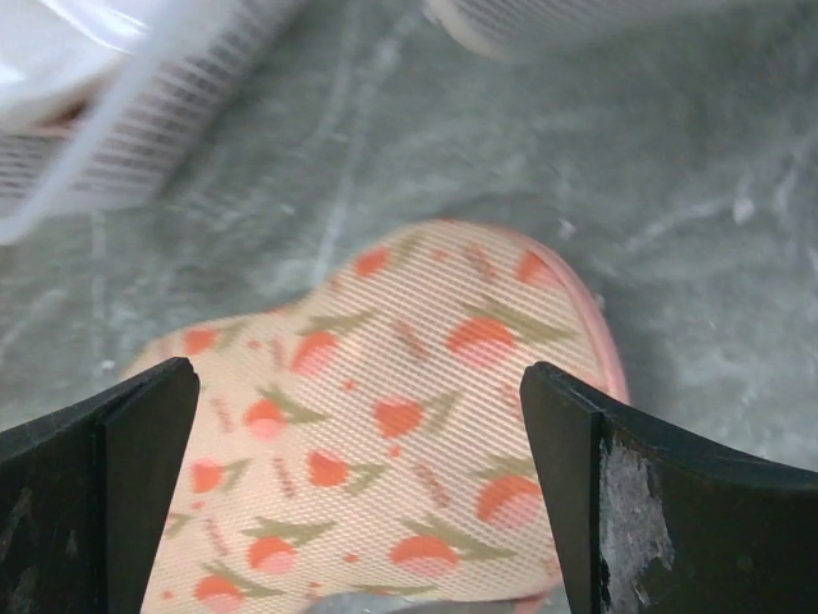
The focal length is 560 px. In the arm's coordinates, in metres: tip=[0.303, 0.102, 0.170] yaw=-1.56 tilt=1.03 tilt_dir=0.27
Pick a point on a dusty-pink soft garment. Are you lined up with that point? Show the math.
Dusty-pink soft garment: at (359, 482)
Where the gripper would land if lowered vertically: (459, 369)
Gap right in the image ≈ -0.049 m
Gap up in the image ≈ -0.052 m
Image right, in the arm's axes = (cos(yaw), sin(yaw)) = (cos(-1.56), sin(-1.56)) = (0.011, -1.000)
Image up, in the arm's axes = (-sin(yaw), cos(yaw)) = (1.000, 0.011)
Move = gap right × image right + gap up × image up = -0.049 × (0.011, -1.000) + (-0.052) × (1.000, 0.011) = (-0.053, 0.048) m
New position = tip + move = (0.303, 0.102) + (-0.053, 0.048) = (0.250, 0.150) m
Length of the move = √((-0.053)² + 0.048²) = 0.072 m
Lined up (within 0.02 m)? 0.072 ≥ 0.02, so no
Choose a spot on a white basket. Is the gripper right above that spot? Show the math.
White basket: at (5, 179)
Where the gripper would land if lowered vertically: (459, 369)
Gap right in the image ≈ -0.263 m
Gap up in the image ≈ 0.110 m
Image right, in the arm's axes = (cos(yaw), sin(yaw)) = (cos(-1.56), sin(-1.56)) = (0.011, -1.000)
Image up, in the arm's axes = (-sin(yaw), cos(yaw)) = (1.000, 0.011)
Move = gap right × image right + gap up × image up = -0.263 × (0.011, -1.000) + 0.110 × (1.000, 0.011) = (0.107, 0.264) m
New position = tip + move = (0.303, 0.102) + (0.107, 0.264) = (0.410, 0.366) m
Length of the move = √(0.107² + 0.264²) = 0.285 m
Lined up (within 0.02 m)? 0.285 ≥ 0.02, so no
